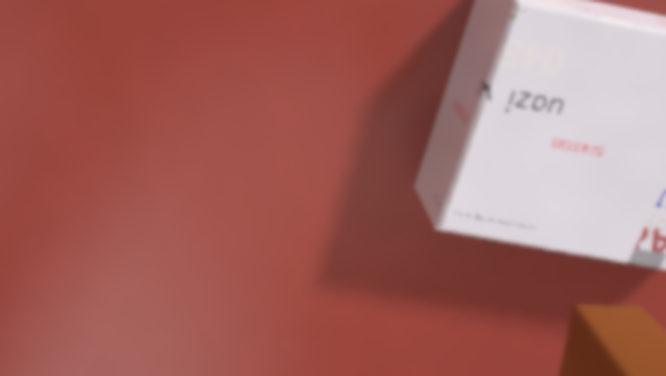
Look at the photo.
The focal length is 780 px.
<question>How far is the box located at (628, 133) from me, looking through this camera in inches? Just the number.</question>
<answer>6.4</answer>
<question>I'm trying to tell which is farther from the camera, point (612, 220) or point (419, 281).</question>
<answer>point (419, 281)</answer>
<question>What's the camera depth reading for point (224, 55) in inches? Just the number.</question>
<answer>6.7</answer>
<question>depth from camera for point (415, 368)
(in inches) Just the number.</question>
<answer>8.3</answer>
